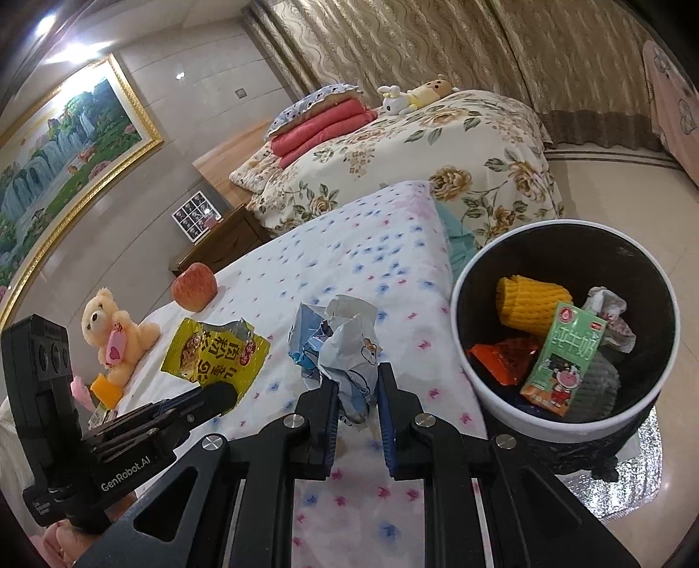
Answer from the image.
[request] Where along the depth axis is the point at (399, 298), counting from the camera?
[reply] Estimated at 21.2 centimeters.
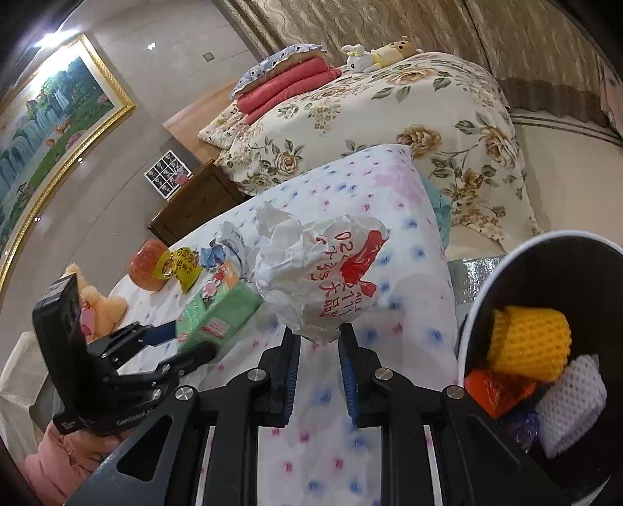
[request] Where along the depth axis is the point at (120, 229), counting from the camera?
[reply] Estimated at 119.6 centimeters.
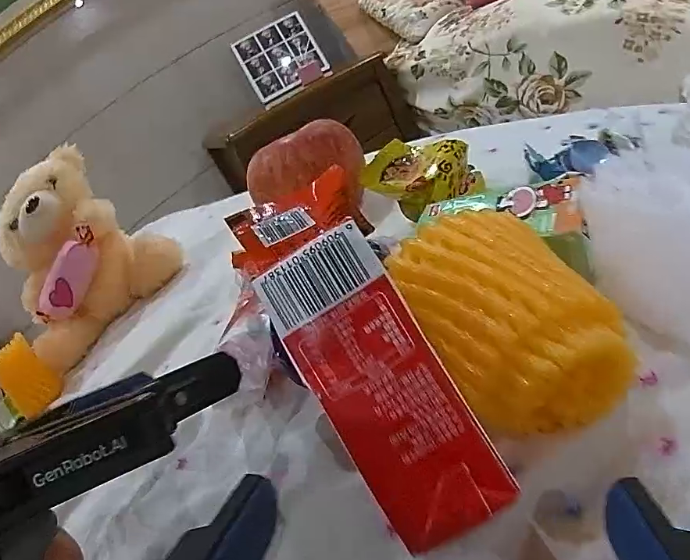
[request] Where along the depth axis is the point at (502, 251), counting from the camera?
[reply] Estimated at 14.1 centimeters.
